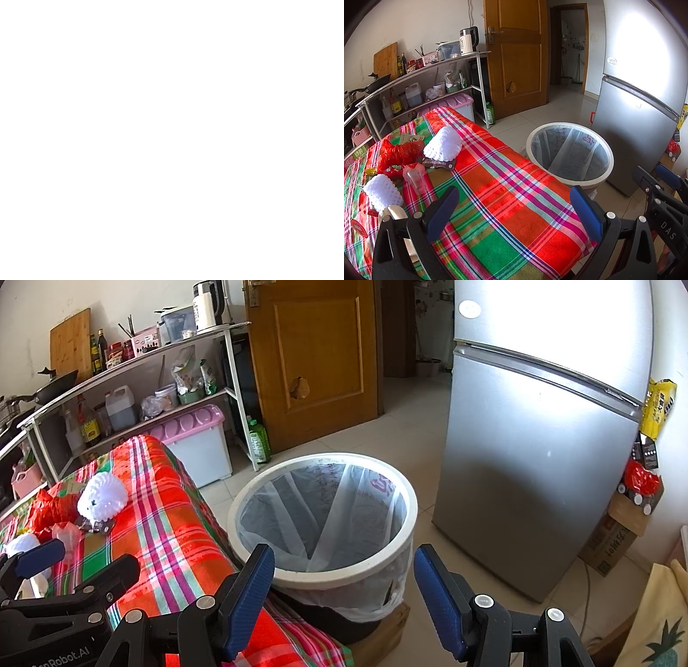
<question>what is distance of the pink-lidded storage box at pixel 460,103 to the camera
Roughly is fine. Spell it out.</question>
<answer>one hundred centimetres</answer>
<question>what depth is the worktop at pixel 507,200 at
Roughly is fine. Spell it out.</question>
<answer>seventeen centimetres</answer>
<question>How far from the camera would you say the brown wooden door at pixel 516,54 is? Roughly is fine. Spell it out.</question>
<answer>one hundred six centimetres</answer>
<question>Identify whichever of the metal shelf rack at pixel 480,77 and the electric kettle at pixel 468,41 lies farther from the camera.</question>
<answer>the metal shelf rack</answer>
